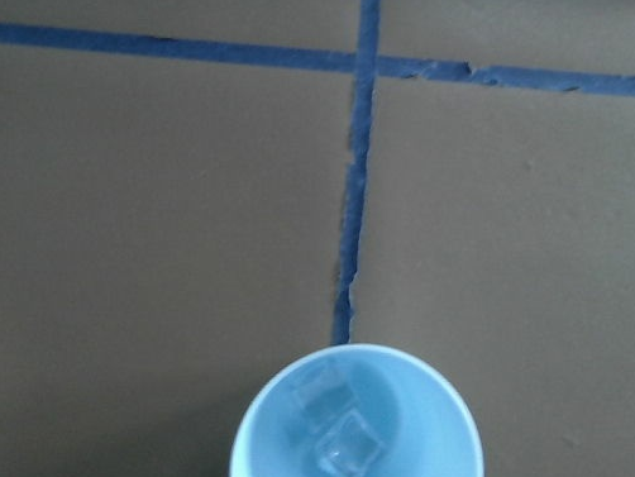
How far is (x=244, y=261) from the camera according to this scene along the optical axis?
0.266 m

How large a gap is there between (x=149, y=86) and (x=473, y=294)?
0.582ft

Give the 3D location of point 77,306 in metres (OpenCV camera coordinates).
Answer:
(-0.108, 0.031, 0.264)

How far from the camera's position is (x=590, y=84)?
0.901 feet

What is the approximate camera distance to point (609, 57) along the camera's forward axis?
0.905 feet

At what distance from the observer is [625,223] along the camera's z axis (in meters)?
0.269

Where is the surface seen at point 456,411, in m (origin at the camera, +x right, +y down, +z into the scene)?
(0.044, 0.055, 0.186)

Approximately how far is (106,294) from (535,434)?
203 millimetres

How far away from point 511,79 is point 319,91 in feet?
0.296

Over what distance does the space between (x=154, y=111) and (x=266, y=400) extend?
149 millimetres

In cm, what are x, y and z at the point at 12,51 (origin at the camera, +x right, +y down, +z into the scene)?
(-14.2, -8.7, 27.5)

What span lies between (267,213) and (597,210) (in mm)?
152

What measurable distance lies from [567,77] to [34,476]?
0.302 metres

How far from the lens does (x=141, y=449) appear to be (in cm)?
25.8

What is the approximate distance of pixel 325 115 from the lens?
0.273 metres

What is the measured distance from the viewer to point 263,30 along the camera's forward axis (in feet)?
0.906

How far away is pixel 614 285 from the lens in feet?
0.873

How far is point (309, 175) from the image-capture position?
0.886ft
